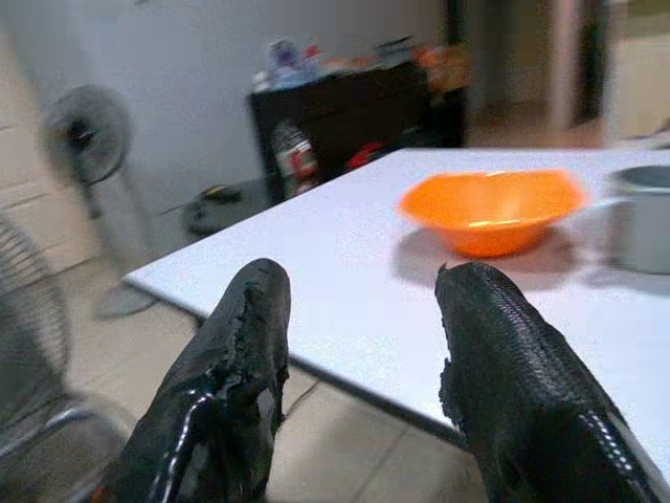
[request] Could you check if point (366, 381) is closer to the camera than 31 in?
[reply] Yes
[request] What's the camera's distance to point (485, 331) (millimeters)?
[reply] 72 mm
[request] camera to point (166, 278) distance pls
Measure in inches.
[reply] 22.0 in
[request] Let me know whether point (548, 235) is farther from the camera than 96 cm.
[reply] No
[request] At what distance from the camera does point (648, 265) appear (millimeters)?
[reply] 393 mm
